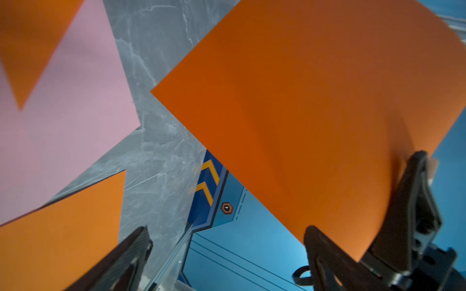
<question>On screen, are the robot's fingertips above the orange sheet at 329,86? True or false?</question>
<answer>False.</answer>
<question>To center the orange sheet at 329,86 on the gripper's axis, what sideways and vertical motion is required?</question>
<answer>Shift 8.2 cm right and 6.7 cm up.</answer>
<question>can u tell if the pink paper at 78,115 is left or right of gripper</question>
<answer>Looks like left.</answer>
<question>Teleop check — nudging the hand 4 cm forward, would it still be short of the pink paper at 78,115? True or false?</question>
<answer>true</answer>
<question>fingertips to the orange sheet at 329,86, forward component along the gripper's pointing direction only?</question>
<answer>I'd say 7.5 cm.</answer>
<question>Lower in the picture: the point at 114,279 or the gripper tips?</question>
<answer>In the picture, the point at 114,279 appears lower than the gripper tips.</answer>
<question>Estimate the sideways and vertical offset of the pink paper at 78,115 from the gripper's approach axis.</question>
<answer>Go 11.8 cm left and 4.8 cm up.</answer>
